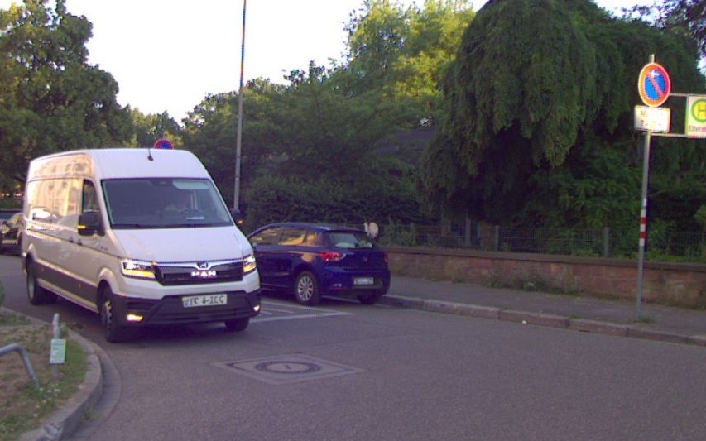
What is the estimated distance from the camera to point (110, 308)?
1013 centimetres

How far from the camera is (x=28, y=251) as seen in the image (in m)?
14.1

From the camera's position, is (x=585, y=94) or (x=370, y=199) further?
(x=370, y=199)

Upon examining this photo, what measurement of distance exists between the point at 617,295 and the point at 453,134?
480 centimetres

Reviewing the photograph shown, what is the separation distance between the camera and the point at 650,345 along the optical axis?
34.7 ft

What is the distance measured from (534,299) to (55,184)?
327 inches

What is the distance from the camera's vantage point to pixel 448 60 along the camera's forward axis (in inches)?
739

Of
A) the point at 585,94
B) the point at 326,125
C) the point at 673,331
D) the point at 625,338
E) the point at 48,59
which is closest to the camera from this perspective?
the point at 625,338

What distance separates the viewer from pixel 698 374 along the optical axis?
858cm

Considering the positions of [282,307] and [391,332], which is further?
[282,307]

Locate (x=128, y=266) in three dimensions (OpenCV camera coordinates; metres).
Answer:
(-2.76, 0.54, 9.80)

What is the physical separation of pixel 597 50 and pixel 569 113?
1440 millimetres

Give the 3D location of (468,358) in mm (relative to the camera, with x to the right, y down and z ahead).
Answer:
(1175, 1400, 8959)

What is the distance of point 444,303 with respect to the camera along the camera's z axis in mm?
14753

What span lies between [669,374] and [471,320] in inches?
167

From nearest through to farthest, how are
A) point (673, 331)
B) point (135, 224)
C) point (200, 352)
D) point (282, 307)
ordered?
point (200, 352) → point (135, 224) → point (673, 331) → point (282, 307)

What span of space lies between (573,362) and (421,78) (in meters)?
48.3

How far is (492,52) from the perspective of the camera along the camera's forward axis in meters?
15.7

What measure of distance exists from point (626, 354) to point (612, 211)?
28.7 ft

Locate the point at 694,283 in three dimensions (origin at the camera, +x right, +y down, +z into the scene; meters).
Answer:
(5.45, 0.99, 14.53)

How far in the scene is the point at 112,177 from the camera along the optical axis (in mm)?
10868

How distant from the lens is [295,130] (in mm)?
27572
